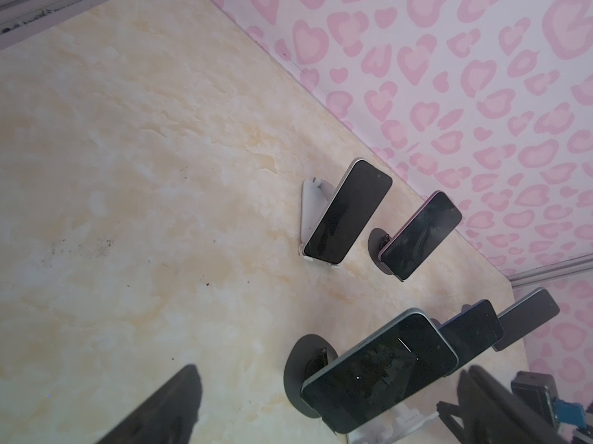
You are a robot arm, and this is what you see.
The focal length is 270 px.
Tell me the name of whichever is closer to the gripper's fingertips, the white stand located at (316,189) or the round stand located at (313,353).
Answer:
The round stand.
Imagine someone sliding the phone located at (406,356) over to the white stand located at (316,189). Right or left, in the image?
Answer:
Left.
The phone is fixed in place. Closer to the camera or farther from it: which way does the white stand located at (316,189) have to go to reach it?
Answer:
Closer.
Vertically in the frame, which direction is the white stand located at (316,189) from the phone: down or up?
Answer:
Up.
